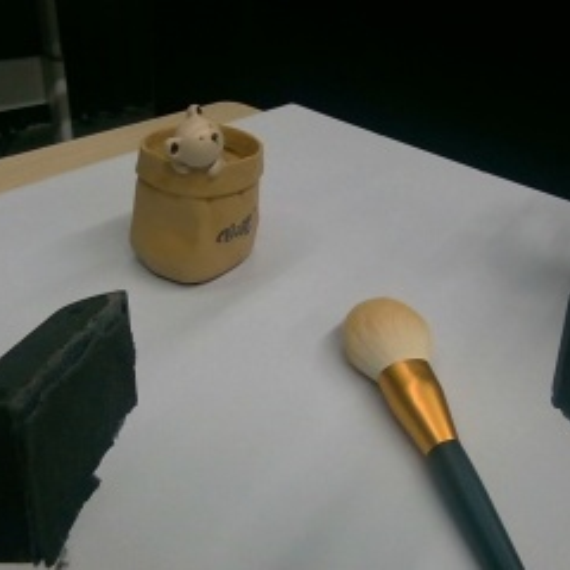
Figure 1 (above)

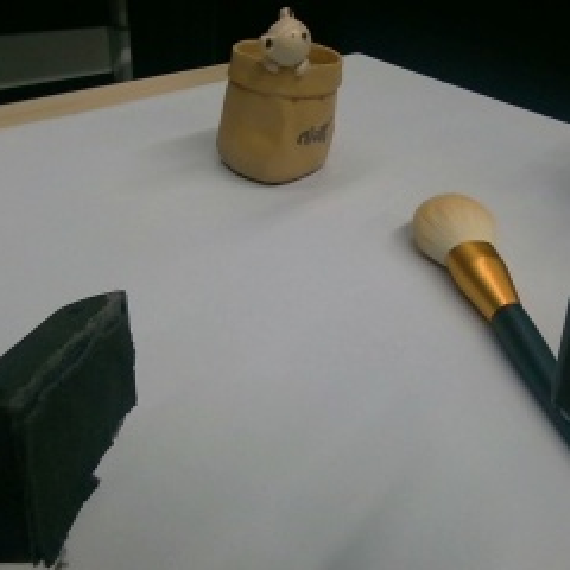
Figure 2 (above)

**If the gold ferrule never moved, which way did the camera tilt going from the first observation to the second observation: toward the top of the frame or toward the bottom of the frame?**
Toward the bottom of the frame

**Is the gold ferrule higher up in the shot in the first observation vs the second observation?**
No

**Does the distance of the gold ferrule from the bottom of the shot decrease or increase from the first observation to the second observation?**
Increase

